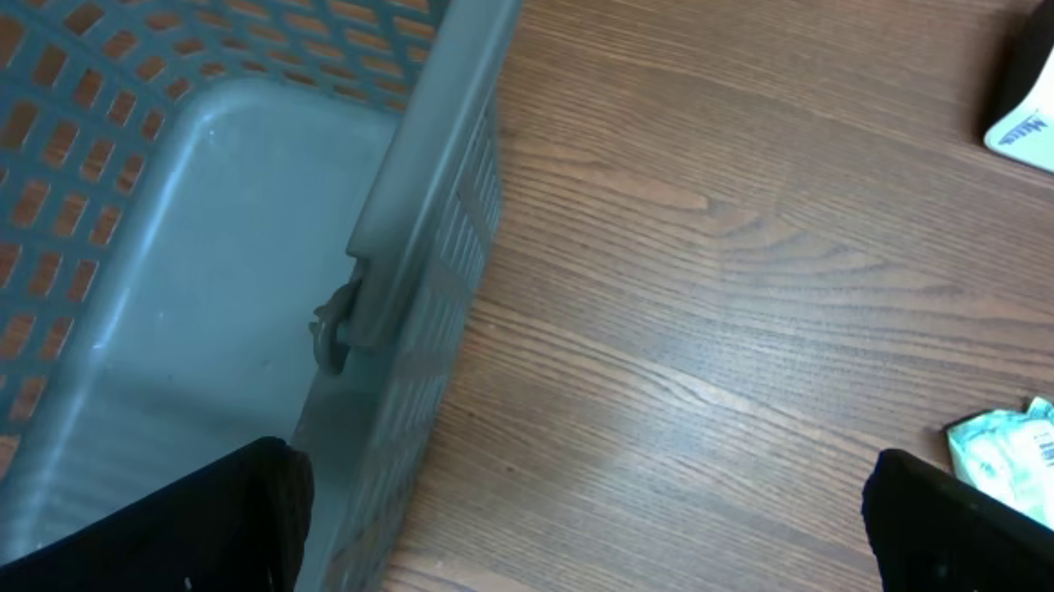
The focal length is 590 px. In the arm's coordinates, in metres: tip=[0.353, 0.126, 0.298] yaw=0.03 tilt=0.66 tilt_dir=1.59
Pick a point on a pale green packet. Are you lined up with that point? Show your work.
Pale green packet: at (1011, 453)
Where the gripper would land if lowered vertically: (574, 409)
Offset right in the image ~ 0.273 m
Offset up in the image ~ -0.024 m
Image right, in the arm's axes = (cos(yaw), sin(yaw)) = (cos(0.03), sin(0.03)) = (1.000, 0.030)
Image up, in the arm's axes = (-sin(yaw), cos(yaw)) = (-0.030, 1.000)
Move = offset right * image right + offset up * image up = 0.273 * (1.000, 0.030) + (-0.024) * (-0.030, 1.000) = (0.274, -0.016) m
Goal = tip + move = (0.353, 0.126) + (0.274, -0.016) = (0.627, 0.110) m
Length of the move = sqrt(0.274**2 + (-0.016)**2) = 0.274 m
Lined up (within 0.02 m)? 0.274 >= 0.02, so no
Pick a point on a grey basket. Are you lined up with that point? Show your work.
Grey basket: at (227, 66)
Where the gripper would land if lowered vertically: (574, 409)
Offset right in the image ~ -0.234 m
Offset up in the image ~ 0.220 m
Image right, in the arm's axes = (cos(yaw), sin(yaw)) = (cos(0.03), sin(0.03)) = (1.000, 0.030)
Image up, in the arm's axes = (-sin(yaw), cos(yaw)) = (-0.030, 1.000)
Move = offset right * image right + offset up * image up = -0.234 * (1.000, 0.030) + 0.220 * (-0.030, 1.000) = (-0.241, 0.213) m
Goal = tip + move = (0.353, 0.126) + (-0.241, 0.213) = (0.112, 0.339) m
Length of the move = sqrt((-0.241)**2 + 0.213**2) = 0.322 m
Lined up (within 0.02 m)? 0.322 >= 0.02, so no
